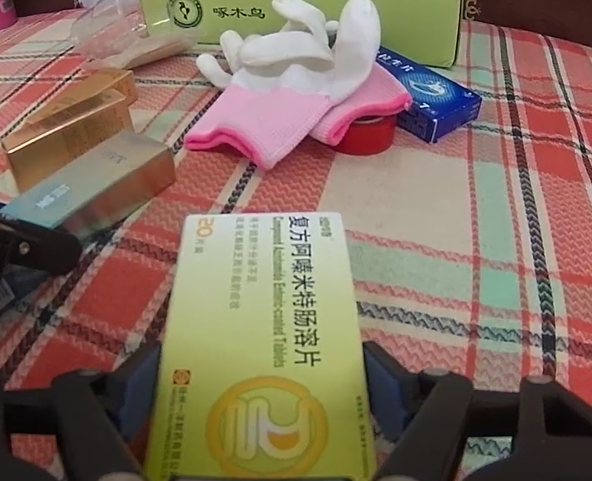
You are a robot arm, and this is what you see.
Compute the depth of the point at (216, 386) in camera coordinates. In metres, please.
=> 0.127m
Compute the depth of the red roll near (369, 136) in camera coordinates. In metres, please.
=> 0.260m
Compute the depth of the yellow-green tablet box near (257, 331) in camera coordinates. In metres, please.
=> 0.141m
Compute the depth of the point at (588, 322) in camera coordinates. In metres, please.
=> 0.178m
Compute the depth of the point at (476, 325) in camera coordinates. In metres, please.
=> 0.181m
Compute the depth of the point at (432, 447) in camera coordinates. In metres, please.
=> 0.068m
